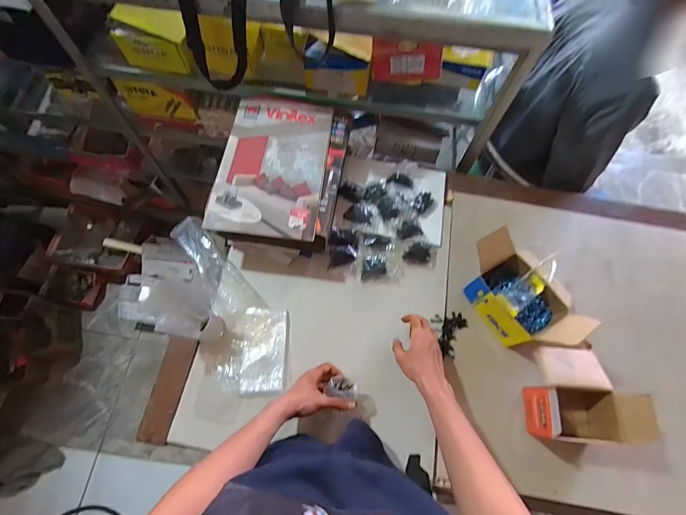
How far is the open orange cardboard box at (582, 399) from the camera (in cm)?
62.2
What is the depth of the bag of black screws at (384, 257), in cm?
74.4
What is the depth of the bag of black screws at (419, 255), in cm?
75.2
